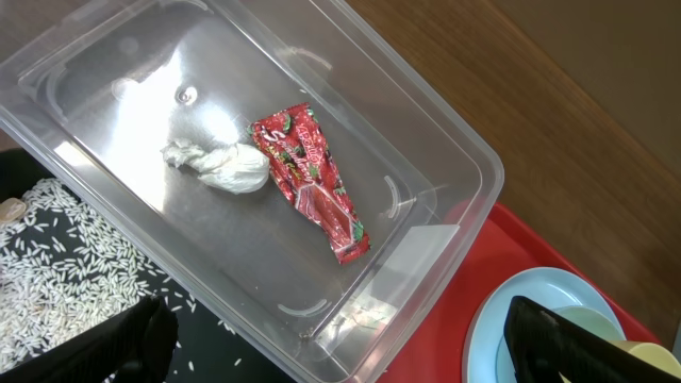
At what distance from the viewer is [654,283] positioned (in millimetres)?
390

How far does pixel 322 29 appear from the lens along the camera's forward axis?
25.0 cm

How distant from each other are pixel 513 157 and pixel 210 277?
12.63 inches

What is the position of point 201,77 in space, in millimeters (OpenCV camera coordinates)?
(-118, -97, 290)

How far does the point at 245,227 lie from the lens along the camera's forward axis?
27.4 cm

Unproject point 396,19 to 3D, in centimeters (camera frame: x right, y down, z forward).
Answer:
(5.8, -18.3, 36.4)

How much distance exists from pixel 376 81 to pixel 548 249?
0.239 metres

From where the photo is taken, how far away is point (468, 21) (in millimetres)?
392

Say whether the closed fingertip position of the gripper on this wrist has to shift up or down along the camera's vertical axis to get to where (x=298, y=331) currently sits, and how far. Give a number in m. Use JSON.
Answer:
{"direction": "down", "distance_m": 0.074}

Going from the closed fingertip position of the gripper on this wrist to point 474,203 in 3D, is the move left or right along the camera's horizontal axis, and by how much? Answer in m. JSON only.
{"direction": "right", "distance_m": 0.088}

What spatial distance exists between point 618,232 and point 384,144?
0.302 metres

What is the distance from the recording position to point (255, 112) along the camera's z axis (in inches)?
11.65

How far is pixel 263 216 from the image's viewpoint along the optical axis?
280 millimetres

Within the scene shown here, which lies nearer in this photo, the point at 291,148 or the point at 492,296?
the point at 291,148

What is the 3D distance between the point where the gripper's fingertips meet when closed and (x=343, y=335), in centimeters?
16.8

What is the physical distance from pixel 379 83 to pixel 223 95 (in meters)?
0.133

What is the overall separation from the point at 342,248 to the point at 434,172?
0.101 m

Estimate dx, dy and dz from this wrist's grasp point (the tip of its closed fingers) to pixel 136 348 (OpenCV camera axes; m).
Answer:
(-0.046, 0.002, -0.017)

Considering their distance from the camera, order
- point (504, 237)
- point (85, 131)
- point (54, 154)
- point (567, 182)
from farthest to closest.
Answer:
point (567, 182)
point (504, 237)
point (85, 131)
point (54, 154)

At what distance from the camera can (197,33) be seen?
297 millimetres

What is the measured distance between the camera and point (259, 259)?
272 mm

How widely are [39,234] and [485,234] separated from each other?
363 millimetres

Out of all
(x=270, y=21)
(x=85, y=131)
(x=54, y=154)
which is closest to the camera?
(x=54, y=154)

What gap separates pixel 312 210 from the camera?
27.6cm

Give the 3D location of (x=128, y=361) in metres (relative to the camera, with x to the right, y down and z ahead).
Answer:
(-0.048, 0.038, 0.077)

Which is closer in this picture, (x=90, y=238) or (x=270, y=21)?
(x=90, y=238)

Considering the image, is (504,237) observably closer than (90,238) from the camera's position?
No
